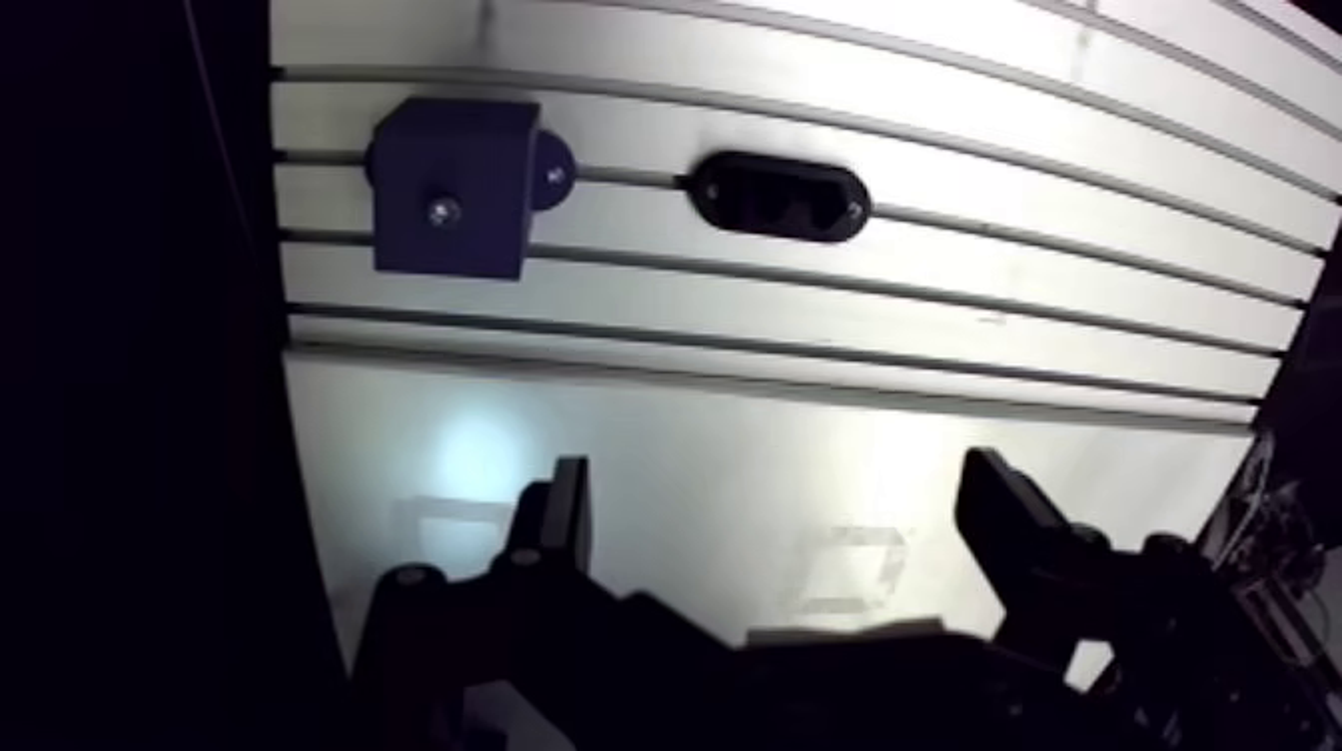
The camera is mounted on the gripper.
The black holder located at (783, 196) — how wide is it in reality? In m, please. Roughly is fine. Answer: about 0.05 m
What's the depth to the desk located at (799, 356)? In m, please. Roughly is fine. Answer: about 0.49 m
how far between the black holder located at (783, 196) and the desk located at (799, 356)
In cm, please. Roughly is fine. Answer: about 12 cm
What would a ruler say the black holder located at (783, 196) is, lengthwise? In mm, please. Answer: about 110 mm
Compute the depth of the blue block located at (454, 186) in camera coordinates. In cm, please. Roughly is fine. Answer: about 35 cm
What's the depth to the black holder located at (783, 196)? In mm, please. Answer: about 412 mm
